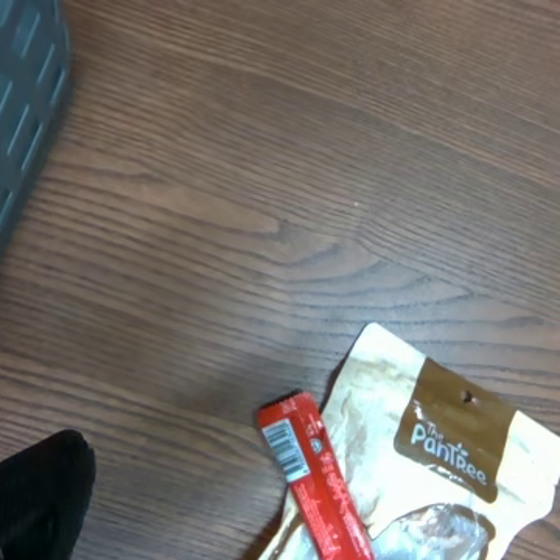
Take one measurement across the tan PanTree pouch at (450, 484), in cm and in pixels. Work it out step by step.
Actual size ≈ 13.8 cm
Endpoints: (326, 409), (521, 527)
Size in pixels = √((521 − 326)² + (527 − 409)²) = 228 px
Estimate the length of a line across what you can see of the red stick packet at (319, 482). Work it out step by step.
Actual size ≈ 2.8 cm
Endpoints: (294, 494), (341, 473)
Size in pixels = √((341 − 294)² + (494 − 473)²) = 51 px
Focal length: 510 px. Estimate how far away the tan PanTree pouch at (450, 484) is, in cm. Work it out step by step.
Depth = focal length × actual size / size in pixels = 510 × 13.8 / 228 = 30.9 cm
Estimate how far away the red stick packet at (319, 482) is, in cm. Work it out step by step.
Depth = focal length × actual size / size in pixels = 510 × 2.8 / 51 = 28.0 cm
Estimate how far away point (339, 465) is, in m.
0.282
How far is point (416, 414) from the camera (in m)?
0.293
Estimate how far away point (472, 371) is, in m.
0.324
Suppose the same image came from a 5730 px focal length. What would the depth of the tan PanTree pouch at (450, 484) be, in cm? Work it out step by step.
Depth = focal length × actual size / size in pixels = 5730 × 13.8 / 228 = 346.8 cm
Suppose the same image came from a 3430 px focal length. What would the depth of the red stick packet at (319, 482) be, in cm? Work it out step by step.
Depth = focal length × actual size / size in pixels = 3430 × 2.8 / 51 = 188.3 cm
